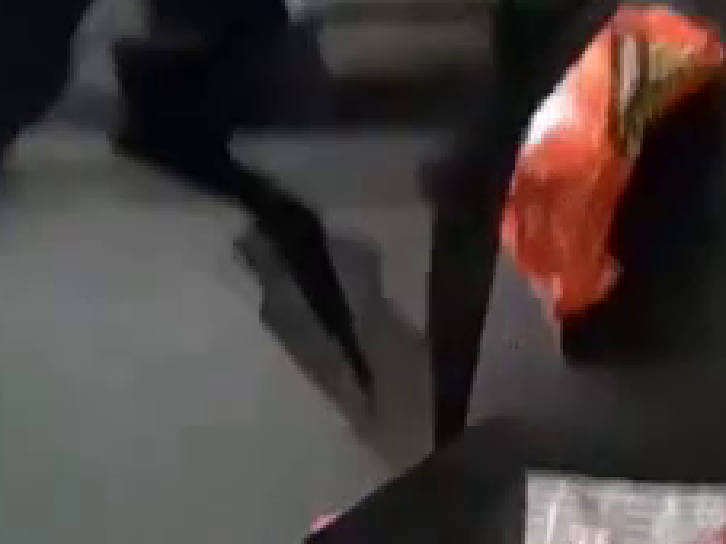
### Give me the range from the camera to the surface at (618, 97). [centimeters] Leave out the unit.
17.1

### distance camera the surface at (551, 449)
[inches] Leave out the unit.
6.4

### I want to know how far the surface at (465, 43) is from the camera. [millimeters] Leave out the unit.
115

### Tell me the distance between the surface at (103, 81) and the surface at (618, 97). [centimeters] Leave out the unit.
8.3

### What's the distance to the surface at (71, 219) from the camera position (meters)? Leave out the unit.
0.303

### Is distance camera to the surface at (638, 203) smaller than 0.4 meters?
Yes

